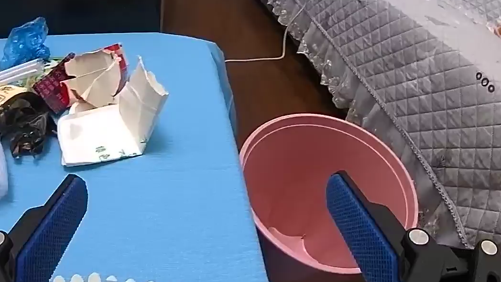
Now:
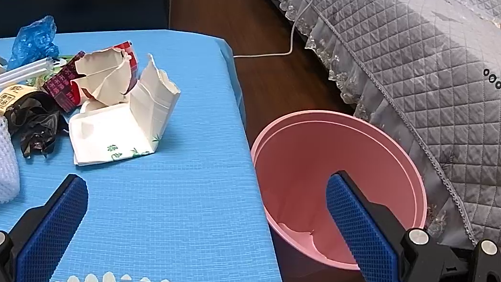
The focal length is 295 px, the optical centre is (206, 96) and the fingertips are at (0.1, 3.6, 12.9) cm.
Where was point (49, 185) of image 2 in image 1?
[37, 185]
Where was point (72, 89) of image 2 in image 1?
[62, 91]
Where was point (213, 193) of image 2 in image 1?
[201, 195]
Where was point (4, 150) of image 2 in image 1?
out of view
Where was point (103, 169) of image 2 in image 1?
[91, 170]
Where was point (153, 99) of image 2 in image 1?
[141, 101]
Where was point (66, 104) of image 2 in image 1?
[56, 105]
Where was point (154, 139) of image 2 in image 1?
[142, 140]
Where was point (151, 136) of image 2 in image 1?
[139, 138]
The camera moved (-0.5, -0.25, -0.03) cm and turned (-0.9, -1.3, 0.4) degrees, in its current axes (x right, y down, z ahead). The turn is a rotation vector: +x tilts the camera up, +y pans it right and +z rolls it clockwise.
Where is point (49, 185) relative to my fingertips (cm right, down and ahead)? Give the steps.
In image 1: (37, 185)
Lens distortion: too large to triangulate
Depth by eye ≈ 24.5 cm
Right of the camera ≈ -15.1 cm
Down from the camera ≈ 8.6 cm
Offset = (right, down, depth) − fingertips = (-15.1, 8.6, 24.5) − (0.1, 3.6, 12.9) = (-15.2, 5.0, 11.6) cm
Would closing now pinch that exact spot? no
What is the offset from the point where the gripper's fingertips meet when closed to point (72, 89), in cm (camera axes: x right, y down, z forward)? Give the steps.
In image 1: (62, 91)
Lens distortion: too large to triangulate
Depth by eye ≈ 33.6 cm
Right of the camera ≈ -16.5 cm
Down from the camera ≈ -0.8 cm
Offset = (right, down, depth) − fingertips = (-16.5, -0.8, 33.6) − (0.1, 3.6, 12.9) = (-16.6, -4.4, 20.7) cm
Would closing now pinch that exact spot? no
